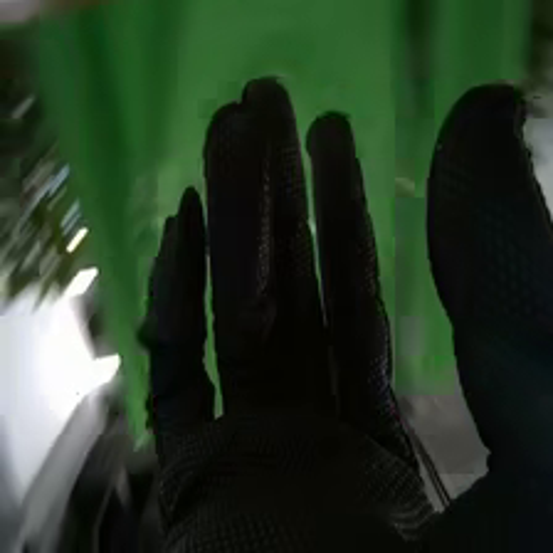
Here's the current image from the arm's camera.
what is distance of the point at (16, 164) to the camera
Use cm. The distance from the camera to the point at (16, 164) is 208.1 cm.
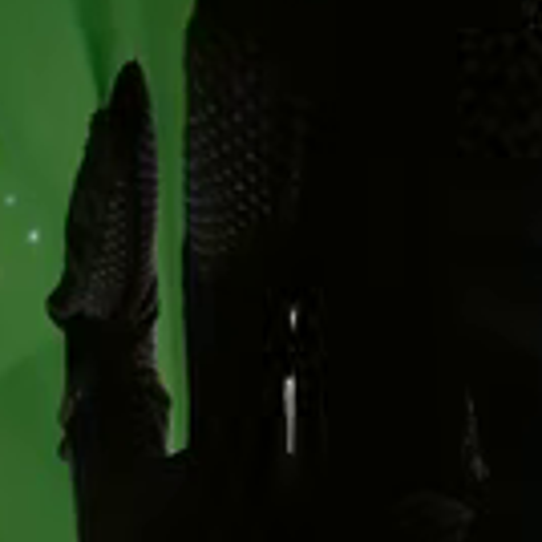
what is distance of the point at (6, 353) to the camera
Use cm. The distance from the camera to the point at (6, 353) is 114.0 cm.
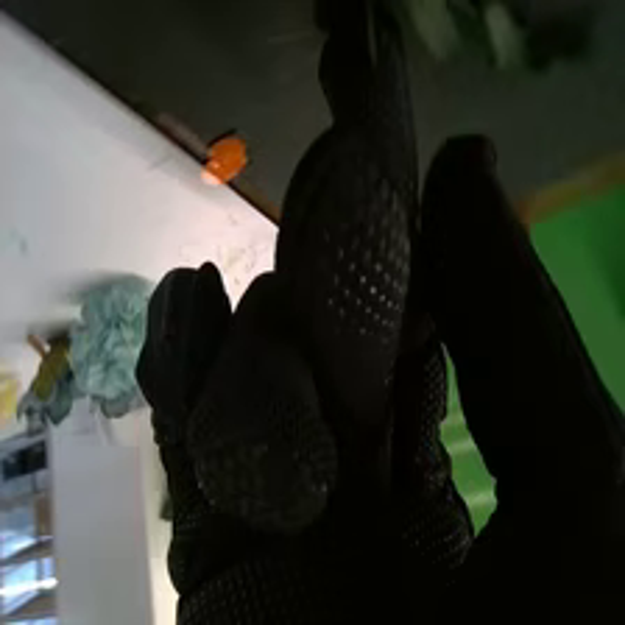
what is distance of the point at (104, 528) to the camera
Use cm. The distance from the camera to the point at (104, 528) is 270.2 cm.
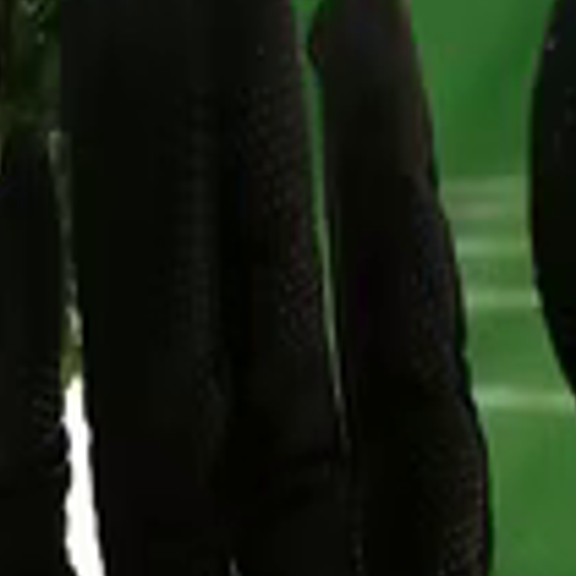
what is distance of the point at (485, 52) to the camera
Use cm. The distance from the camera to the point at (485, 52) is 123.6 cm.
